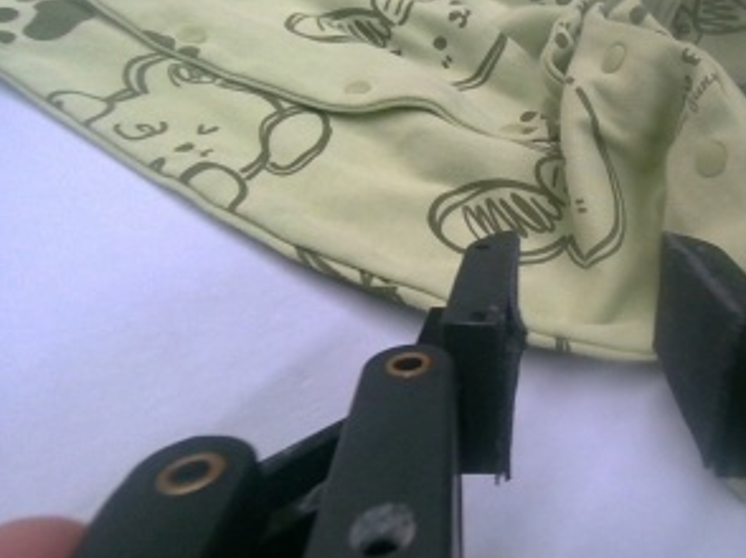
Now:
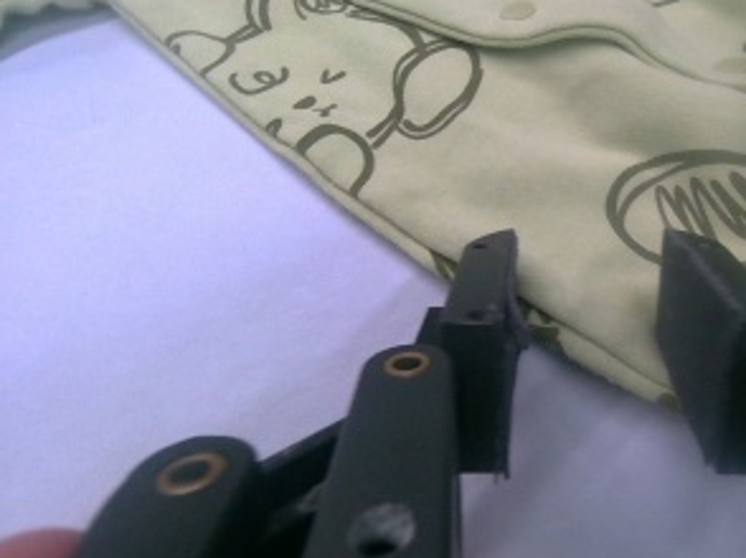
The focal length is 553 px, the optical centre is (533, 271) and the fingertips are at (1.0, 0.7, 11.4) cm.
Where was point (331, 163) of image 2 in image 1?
[210, 189]
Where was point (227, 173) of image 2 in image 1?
[112, 200]
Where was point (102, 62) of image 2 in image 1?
out of view
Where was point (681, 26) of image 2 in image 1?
[478, 103]
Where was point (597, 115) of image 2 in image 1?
[419, 158]
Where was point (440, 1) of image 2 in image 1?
[296, 78]
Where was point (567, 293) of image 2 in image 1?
[401, 273]
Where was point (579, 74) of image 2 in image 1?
[405, 131]
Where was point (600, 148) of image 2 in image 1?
[422, 181]
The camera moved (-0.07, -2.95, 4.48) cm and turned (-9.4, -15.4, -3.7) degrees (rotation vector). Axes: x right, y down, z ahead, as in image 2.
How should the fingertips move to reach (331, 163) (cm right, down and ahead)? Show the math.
Same point in image 1: (210, 189)
Lens distortion: small
Without the rotation = (210, 189) rotated by (9.4, 15.4, 3.7) degrees = (386, 92)
Disparity in y = 92 − 163 = -71 px
Pixels from centre = 92 − 271 = -179 px
Depth = (focal length × move down − pixels from centre × move ahead) ÷ disparity = (553 × (-2.95) − (-179) × 4.48) ÷ (-71) = (-1631.35 − (-801.92)) ÷ (-71) = -829.43 ÷ (-71) = 11.7 cm
Right of the camera = (x − centre x) × depth ÷ focal length = (331 − 533) × 11.7 ÷ 553 = -4.3 cm
Down from the camera = (y − centre y) × depth ÷ focal length = (163 − 271) × 11.7 ÷ 553 = -2.3 cm
Offset = (right, down, depth) − fingertips = (-4.3, -2.3, 11.7) − (1.0, 0.7, 11.4) = (-5.3, -3.0, 0.3) cm
Would the fingertips close on that exact spot? no
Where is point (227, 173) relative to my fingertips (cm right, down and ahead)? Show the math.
Same point in image 1: (112, 200)
Lens distortion: small
Without the rotation = (112, 200) rotated by (9.4, 15.4, 3.7) degrees = (308, 102)
Disparity in x = 308 − 227 = 81 px
Pixels from centre = 308 − 533 = -225 px
Depth = (focal length × move right − pixels from centre × move ahead) ÷ disparity = (553 × (-0.07) − (-225) × 4.48) ÷ 81 = (-38.71 − (-1008)) ÷ 81 = 969.29 ÷ 81 = 12.0 cm
Right of the camera = (x − centre x) × depth ÷ focal length = (227 − 533) × 12.0 ÷ 553 = -6.6 cm
Down from the camera = (y − centre y) × depth ÷ focal length = (173 − 271) × 12.0 ÷ 553 = -2.1 cm
Offset = (right, down, depth) − fingertips = (-6.6, -2.1, 12.0) − (1.0, 0.7, 11.4) = (-7.6, -2.8, 0.6) cm
Would the fingertips close on that exact spot? no
